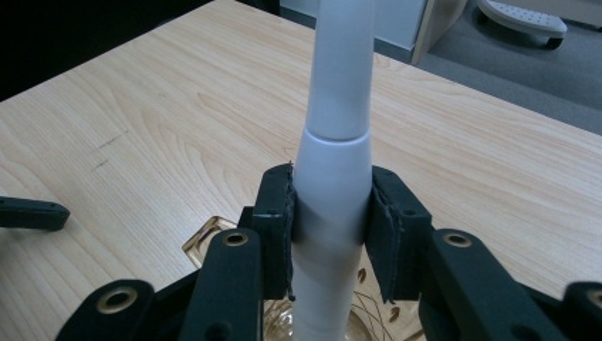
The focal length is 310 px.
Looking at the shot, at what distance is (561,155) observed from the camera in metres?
0.269

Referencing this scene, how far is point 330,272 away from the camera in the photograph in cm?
9.7

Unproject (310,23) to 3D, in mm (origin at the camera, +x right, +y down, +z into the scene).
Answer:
(50, -753, 1579)

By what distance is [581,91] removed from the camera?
4.089 ft

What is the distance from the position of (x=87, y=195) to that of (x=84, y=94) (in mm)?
147

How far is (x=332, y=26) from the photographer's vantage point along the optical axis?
6.8 centimetres

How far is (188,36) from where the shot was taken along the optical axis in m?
0.409

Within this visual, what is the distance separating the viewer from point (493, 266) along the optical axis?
2.38 inches

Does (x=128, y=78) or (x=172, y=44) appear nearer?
(x=128, y=78)

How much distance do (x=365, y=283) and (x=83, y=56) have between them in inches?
59.38

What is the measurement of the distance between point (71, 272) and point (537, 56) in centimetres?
182.7

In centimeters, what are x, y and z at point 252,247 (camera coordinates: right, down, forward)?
(-1.1, 1.7, 6.7)

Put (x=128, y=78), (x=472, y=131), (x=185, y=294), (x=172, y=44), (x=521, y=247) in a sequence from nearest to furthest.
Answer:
(x=185, y=294) < (x=521, y=247) < (x=472, y=131) < (x=128, y=78) < (x=172, y=44)

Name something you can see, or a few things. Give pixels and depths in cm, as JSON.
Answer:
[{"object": "white tapered stick", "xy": [334, 121], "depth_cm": 7.7}]

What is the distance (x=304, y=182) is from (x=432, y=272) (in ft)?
0.127

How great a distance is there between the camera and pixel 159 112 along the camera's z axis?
1.029 ft

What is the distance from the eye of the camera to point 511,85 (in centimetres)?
127.8

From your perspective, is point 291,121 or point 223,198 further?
point 291,121
